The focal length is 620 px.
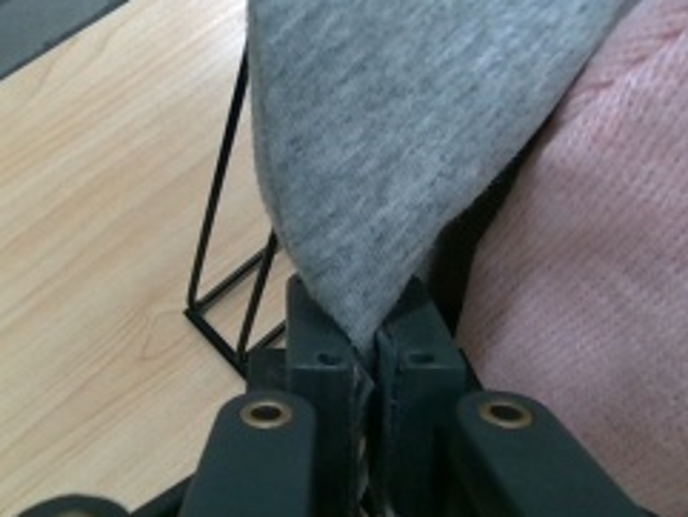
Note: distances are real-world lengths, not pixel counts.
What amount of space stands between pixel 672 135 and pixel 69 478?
0.205m

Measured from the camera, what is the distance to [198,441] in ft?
0.695

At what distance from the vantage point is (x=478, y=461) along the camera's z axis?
2.58 inches

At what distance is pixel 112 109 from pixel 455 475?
27.7cm

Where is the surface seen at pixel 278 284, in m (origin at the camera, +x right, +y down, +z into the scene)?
(-0.026, 0.010, 0.243)

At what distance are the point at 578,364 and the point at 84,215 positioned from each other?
0.223m

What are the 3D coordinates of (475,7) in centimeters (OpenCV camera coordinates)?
(1.6, -3.2, 8.1)

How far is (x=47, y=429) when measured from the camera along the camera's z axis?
0.702 feet

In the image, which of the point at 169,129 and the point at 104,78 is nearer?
the point at 169,129

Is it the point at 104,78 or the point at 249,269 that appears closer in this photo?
the point at 249,269

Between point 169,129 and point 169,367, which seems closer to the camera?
point 169,367

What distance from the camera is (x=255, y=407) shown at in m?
0.073

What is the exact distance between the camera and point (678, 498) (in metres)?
0.088

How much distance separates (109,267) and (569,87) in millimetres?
203

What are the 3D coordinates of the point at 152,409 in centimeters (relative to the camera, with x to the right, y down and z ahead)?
(-7.0, 5.5, 21.8)

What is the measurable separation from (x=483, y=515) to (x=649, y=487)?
0.043 meters

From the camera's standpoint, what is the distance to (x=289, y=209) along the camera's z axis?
0.289 feet

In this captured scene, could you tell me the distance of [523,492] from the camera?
0.195 ft

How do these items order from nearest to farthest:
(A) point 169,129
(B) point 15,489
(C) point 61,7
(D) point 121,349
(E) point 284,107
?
(E) point 284,107 → (B) point 15,489 → (D) point 121,349 → (A) point 169,129 → (C) point 61,7

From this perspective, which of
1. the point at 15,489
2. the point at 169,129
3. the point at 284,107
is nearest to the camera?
the point at 284,107

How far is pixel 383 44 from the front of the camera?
81 mm

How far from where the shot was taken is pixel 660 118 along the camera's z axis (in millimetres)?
88

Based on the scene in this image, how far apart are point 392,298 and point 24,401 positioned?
0.185 meters
